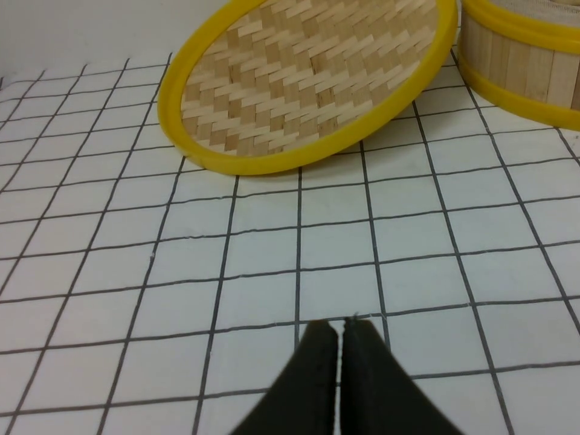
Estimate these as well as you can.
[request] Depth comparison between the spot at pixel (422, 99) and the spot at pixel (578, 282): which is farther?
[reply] the spot at pixel (422, 99)
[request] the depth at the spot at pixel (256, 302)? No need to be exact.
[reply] approximately 31 centimetres
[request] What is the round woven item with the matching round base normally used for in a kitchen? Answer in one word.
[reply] Steaming
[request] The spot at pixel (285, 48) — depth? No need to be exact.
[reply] approximately 49 centimetres
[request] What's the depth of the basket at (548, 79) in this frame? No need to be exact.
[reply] approximately 38 centimetres
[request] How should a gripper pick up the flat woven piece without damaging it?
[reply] Grip it gently by its firm rim rather than pressing on the woven middle.
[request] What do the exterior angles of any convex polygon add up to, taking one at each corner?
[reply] They always add up to 360 degrees.
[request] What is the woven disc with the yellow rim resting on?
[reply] It is resting on a white surface marked with a grid of dark lines.
